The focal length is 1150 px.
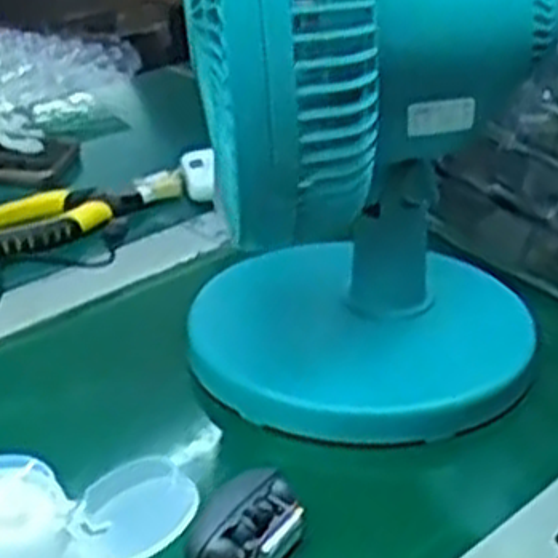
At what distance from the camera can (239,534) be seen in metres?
0.502

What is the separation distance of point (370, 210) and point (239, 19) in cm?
19.8

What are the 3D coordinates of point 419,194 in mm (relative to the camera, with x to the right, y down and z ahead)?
(78, -47, 638)

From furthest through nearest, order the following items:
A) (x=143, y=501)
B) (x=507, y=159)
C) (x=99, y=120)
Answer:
(x=99, y=120)
(x=507, y=159)
(x=143, y=501)

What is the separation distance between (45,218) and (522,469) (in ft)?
1.219

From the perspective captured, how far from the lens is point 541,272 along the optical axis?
74.5cm

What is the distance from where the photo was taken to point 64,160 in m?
0.909

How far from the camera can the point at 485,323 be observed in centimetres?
67.2

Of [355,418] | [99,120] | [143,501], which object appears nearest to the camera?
[143,501]

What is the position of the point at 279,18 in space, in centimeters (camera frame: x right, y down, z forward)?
(0.0, -10.4, 46.4)

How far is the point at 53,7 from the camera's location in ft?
6.260

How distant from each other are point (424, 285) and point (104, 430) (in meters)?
0.204

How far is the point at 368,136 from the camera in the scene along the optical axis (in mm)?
514

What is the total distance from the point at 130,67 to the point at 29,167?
0.314 metres

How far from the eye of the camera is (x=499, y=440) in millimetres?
797

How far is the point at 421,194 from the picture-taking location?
638mm

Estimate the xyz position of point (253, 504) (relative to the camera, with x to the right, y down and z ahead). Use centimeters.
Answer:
(-1.1, 10.0, 51.2)

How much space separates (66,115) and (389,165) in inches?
18.99

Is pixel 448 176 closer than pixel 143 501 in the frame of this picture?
No

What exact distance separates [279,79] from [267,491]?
184 millimetres

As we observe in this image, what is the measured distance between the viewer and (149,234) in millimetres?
806

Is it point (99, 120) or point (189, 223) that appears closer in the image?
point (189, 223)
